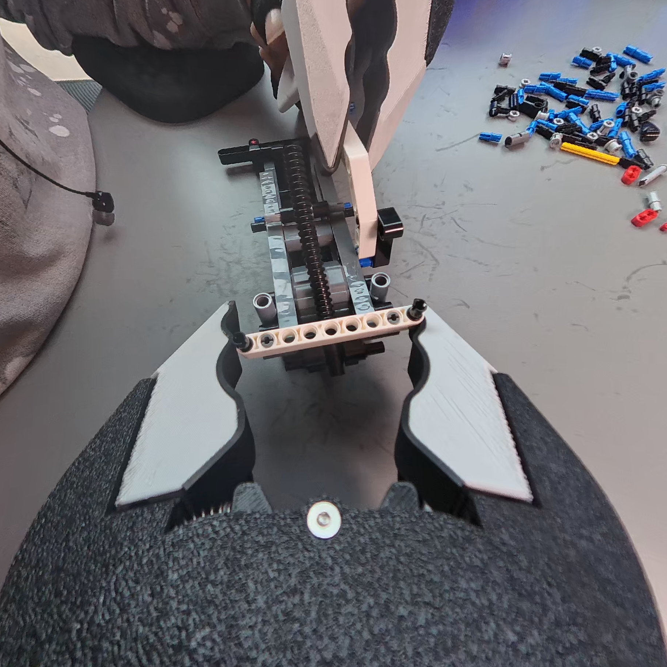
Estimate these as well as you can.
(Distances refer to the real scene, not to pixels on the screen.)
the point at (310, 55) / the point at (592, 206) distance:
21.5 centimetres
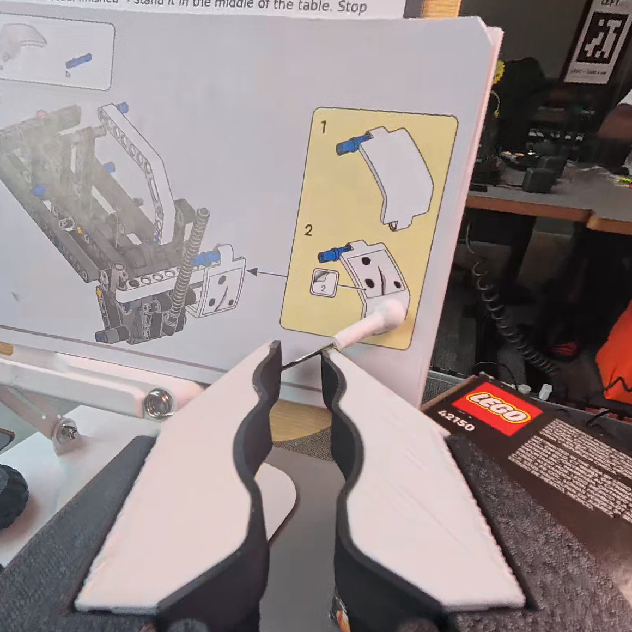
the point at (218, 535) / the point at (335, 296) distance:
10.2 centimetres
